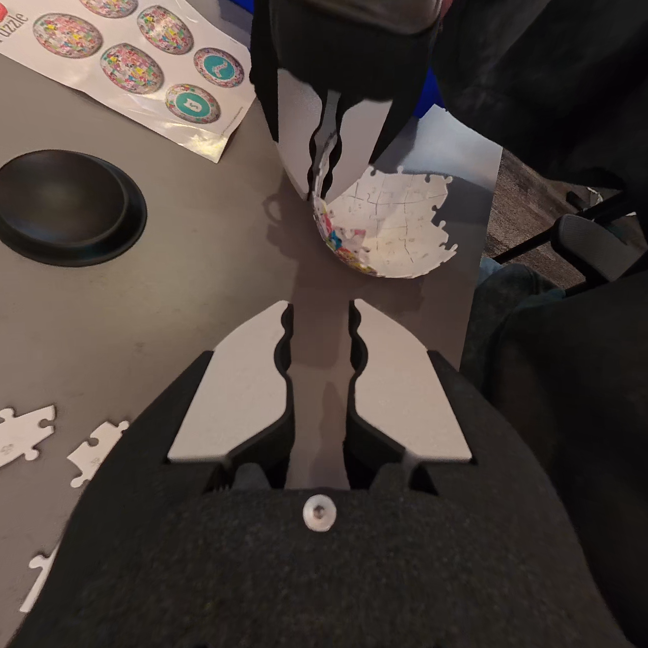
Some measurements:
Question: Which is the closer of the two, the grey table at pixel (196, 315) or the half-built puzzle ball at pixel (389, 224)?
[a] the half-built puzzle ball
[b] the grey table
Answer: b

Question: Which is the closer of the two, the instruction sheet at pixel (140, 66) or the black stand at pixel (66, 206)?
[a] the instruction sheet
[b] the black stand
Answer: b

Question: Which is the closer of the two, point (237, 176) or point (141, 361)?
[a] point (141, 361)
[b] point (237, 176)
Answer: a

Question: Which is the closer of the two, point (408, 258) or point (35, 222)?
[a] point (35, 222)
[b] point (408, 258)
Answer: a

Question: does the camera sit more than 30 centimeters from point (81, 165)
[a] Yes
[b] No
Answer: b

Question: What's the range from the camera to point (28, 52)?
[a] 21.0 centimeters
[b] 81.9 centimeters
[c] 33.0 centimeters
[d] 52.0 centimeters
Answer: a

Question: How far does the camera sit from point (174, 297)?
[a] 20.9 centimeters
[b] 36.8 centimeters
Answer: a

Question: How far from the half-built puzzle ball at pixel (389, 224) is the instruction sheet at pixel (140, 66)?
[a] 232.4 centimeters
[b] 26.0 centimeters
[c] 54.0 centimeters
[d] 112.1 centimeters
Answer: b

